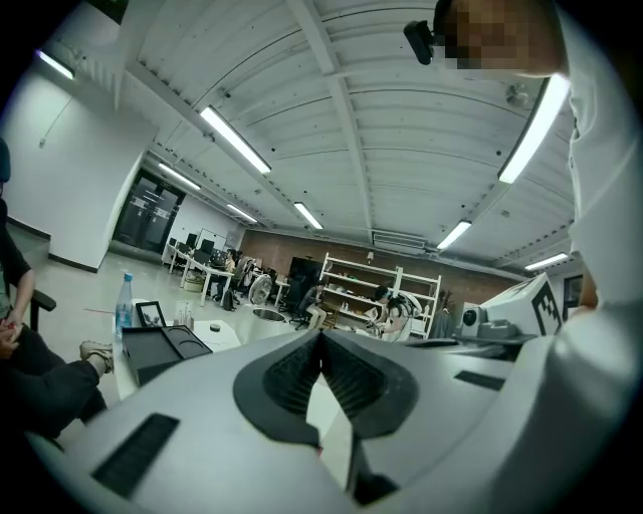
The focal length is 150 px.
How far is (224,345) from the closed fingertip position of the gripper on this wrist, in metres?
0.72

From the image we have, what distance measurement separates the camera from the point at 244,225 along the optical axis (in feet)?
17.52

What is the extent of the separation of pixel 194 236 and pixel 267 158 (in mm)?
2858

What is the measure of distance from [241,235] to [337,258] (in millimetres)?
3504

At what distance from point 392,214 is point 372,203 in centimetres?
53.6

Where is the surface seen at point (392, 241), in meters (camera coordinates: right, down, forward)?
(1.811, -0.371, 3.585)

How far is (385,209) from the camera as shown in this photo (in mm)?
2858

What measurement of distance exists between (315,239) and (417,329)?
12.554ft

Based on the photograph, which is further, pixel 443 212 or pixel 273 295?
pixel 273 295

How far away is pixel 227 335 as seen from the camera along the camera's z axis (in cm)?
65.9

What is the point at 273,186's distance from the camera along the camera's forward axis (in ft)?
10.25

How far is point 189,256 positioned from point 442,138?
4881 mm

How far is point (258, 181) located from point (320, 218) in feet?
6.65

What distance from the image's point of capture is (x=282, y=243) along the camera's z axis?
5.24m

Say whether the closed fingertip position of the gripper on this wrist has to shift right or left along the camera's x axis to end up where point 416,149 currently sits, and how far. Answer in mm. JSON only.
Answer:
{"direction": "right", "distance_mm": 1123}

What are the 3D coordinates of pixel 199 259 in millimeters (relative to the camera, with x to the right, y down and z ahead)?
(-2514, 70, 2681)

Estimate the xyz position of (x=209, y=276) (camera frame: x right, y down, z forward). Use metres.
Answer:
(-2.086, 0.386, 2.486)

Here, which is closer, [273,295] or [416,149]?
[416,149]

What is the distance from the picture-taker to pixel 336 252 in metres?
4.62

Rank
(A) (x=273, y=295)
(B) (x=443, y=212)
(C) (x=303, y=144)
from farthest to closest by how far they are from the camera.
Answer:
(A) (x=273, y=295), (B) (x=443, y=212), (C) (x=303, y=144)

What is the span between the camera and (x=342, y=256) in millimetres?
4530

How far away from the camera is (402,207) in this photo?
261.3cm

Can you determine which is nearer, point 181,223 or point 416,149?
point 416,149

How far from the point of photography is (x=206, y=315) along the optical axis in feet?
7.14

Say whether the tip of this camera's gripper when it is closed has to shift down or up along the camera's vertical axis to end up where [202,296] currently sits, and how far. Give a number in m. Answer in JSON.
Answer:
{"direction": "down", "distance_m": 0.719}

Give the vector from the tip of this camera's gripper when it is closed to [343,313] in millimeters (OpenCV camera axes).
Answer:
(620, 1523, 3858)

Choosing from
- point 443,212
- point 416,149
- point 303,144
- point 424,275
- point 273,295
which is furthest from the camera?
point 273,295
